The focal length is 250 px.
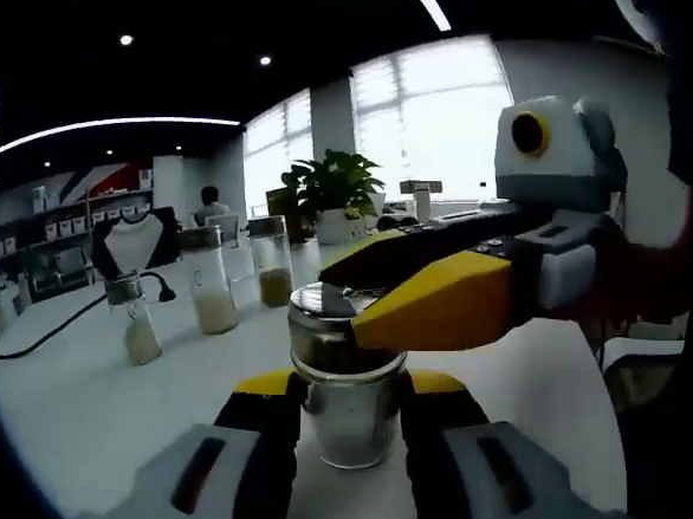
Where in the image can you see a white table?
(109, 381)

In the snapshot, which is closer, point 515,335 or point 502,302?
point 502,302

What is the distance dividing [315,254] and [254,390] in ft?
2.189

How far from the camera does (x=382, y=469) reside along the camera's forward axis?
0.091 metres

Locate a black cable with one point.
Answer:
[50,332]

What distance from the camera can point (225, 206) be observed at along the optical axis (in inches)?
97.94

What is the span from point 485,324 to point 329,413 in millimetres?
69

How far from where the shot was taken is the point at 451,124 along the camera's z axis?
1.988 m

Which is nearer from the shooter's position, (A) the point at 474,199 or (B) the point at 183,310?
(B) the point at 183,310

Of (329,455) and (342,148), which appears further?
(342,148)

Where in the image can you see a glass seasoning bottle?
(347, 388)

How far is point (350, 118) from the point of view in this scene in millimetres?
2539

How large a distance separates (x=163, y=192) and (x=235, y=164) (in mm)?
1607

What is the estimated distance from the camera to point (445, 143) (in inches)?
81.63

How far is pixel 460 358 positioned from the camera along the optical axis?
0.179 metres

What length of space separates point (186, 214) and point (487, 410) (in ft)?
17.565

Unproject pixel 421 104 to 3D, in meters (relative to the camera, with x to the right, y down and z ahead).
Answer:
(0.748, -1.569, 2.095)

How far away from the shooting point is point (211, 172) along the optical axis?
15.066 feet

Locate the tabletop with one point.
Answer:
(83, 404)

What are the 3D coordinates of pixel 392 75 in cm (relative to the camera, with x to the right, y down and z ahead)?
(48.5, -203.2, 217.1)

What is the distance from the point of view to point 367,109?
2447 mm

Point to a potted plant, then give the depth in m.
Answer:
(338, 192), 0.892 m
